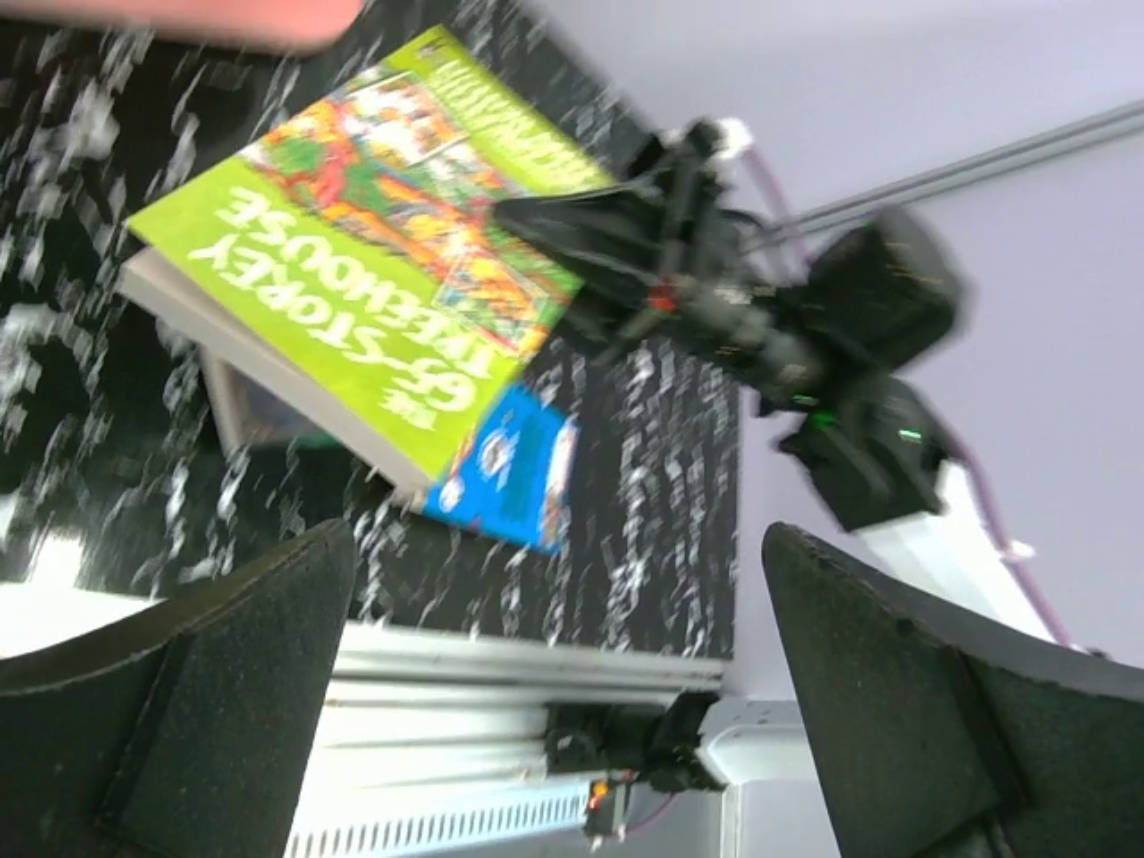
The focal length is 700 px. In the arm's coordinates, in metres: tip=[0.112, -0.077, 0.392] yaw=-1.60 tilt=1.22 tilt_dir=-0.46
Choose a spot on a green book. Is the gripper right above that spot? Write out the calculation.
Green book: at (340, 260)
Spot straight below the gripper: (63, 530)
Offset right in the image: about 0.016 m
Offset up in the image: about 0.102 m
Image right, in the arm's axes = (cos(yaw), sin(yaw)) = (cos(-1.60), sin(-1.60)) = (-0.029, -1.000)
Image up, in the arm's axes = (-sin(yaw), cos(yaw)) = (1.000, -0.029)
Move = offset right * image right + offset up * image up = 0.016 * (-0.029, -1.000) + 0.102 * (1.000, -0.029) = (0.102, -0.019) m
Target = tip + move = (0.112, -0.077) + (0.102, -0.019) = (0.214, -0.096) m
Distance to move = sqrt(0.102^2 + (-0.019)^2) = 0.104 m
Lined up (within 0.02 m)? 0.104 >= 0.02, so no
